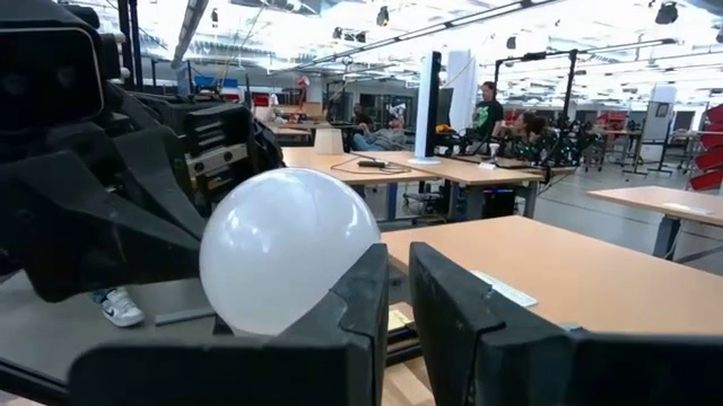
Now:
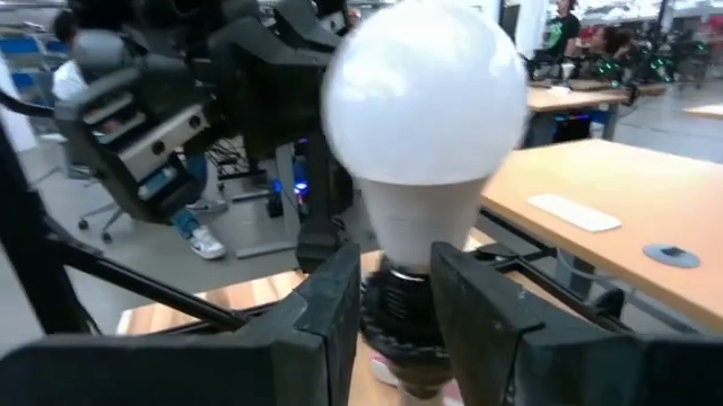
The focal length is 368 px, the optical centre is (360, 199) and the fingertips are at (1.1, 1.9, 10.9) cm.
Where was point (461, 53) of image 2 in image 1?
[319, 218]
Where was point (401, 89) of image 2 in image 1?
[269, 247]
